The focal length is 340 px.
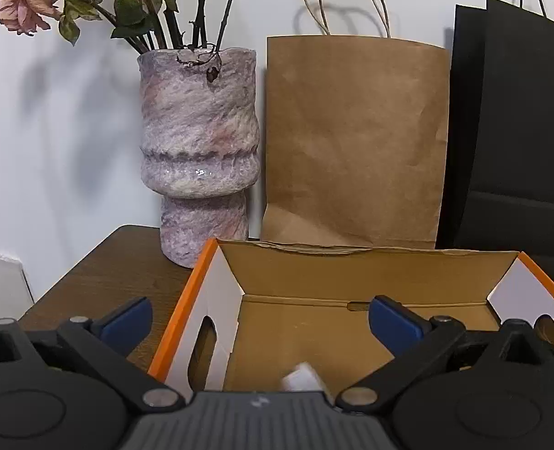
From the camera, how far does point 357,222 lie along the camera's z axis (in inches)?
14.43

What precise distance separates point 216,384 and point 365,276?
173mm

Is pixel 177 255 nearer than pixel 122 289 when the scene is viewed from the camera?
No

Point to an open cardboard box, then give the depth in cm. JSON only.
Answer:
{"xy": [355, 259], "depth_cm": 31.1}

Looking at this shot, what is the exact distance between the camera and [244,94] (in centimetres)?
31.4

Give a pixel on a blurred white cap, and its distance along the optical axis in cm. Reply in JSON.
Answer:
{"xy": [300, 380], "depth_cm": 24.2}

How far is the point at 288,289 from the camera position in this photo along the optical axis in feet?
1.08

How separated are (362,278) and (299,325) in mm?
76

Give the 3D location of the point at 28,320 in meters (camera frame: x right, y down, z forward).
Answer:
(-0.252, 0.100, 0.269)

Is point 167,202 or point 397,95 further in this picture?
point 167,202

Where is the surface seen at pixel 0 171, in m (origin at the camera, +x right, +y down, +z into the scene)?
(-0.560, -0.104, 0.515)

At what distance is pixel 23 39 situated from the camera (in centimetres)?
39.4

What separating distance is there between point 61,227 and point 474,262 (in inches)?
25.41

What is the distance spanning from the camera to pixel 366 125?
13.14 inches

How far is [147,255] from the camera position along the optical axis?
0.41 metres

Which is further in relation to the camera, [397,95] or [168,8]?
[397,95]

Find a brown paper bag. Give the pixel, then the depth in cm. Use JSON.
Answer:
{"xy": [355, 139], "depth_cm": 34.1}

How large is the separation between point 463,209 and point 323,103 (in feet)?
0.60

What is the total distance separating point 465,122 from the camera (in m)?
0.30

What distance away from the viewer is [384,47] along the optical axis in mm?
304
